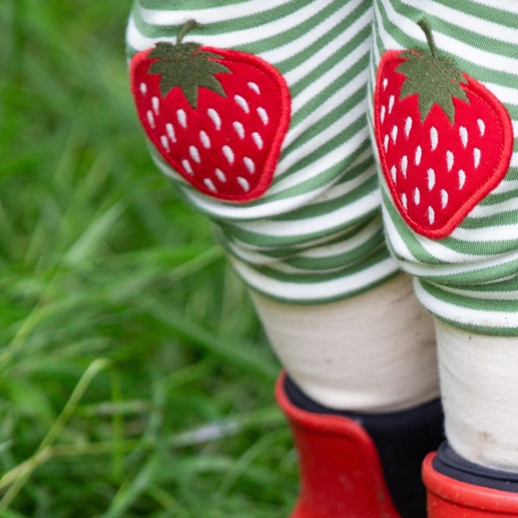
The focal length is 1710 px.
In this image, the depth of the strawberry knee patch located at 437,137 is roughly 52.7 centimeters.
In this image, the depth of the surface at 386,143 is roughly 54.3 centimeters.
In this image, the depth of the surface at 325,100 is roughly 57.1 centimeters.
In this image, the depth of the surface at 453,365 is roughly 57.4 centimeters.
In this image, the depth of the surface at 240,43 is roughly 56.1 centimeters.
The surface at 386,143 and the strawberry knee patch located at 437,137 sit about 2.2 centimeters from each other.
